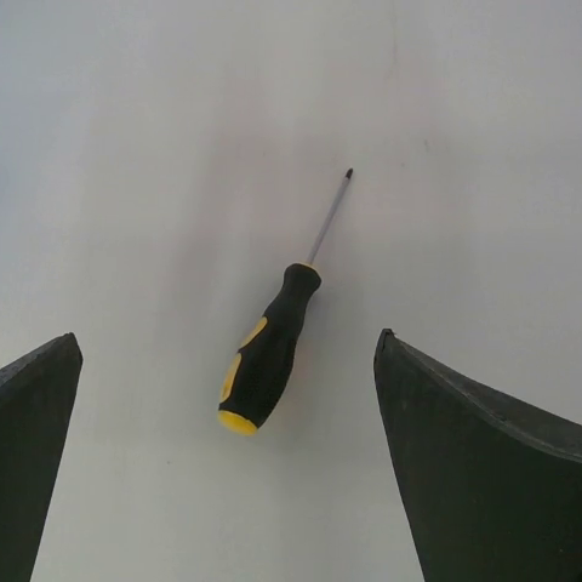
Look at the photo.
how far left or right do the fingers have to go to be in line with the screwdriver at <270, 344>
19 millimeters to the right.
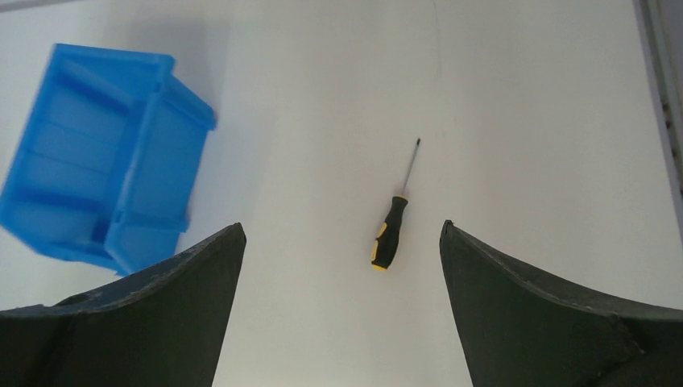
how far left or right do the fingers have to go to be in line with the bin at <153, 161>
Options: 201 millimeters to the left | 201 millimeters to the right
201 millimeters to the left
